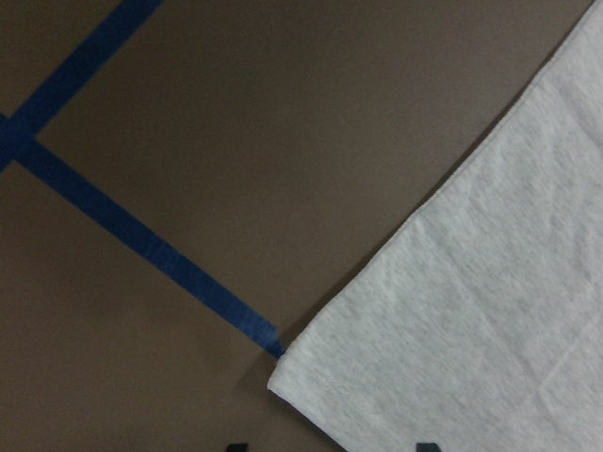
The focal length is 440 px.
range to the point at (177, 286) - 0.173 meters.
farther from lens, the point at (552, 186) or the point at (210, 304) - The point at (552, 186).
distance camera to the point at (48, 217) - 0.160 meters.
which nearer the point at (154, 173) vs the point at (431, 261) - The point at (154, 173).
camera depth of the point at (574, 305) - 0.227 meters.
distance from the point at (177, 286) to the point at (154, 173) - 0.045 meters.
